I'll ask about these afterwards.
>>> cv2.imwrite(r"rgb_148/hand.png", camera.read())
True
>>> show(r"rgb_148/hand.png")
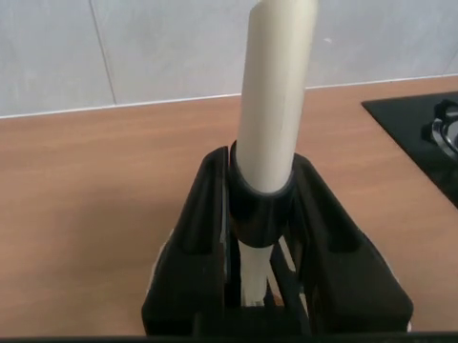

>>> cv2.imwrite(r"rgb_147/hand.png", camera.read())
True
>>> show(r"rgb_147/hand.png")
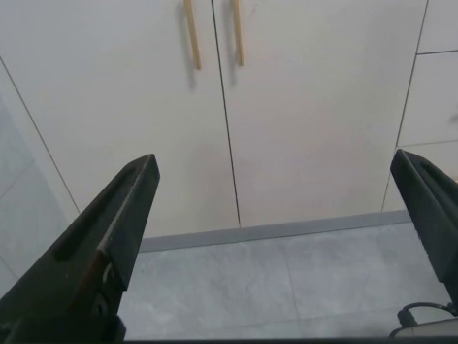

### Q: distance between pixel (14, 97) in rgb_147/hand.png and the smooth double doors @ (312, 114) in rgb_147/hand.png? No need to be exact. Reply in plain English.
About 614mm, straight-line.

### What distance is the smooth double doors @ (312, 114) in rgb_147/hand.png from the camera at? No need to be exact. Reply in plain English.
Maybe 715mm.

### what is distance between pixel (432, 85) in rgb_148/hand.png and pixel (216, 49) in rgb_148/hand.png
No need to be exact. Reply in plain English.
roughly 531mm

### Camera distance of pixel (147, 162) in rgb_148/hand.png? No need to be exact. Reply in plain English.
It's 501mm away.

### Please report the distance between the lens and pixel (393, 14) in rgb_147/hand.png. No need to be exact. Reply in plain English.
The depth is 601mm.

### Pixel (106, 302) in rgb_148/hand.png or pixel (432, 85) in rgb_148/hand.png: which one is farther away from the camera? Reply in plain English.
Pixel (432, 85) in rgb_148/hand.png is deeper.

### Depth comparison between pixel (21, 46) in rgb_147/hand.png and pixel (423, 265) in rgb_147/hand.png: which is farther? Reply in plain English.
It's pixel (423, 265) in rgb_147/hand.png.

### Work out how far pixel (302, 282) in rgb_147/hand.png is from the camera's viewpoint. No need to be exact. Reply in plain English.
Its depth is about 883mm.

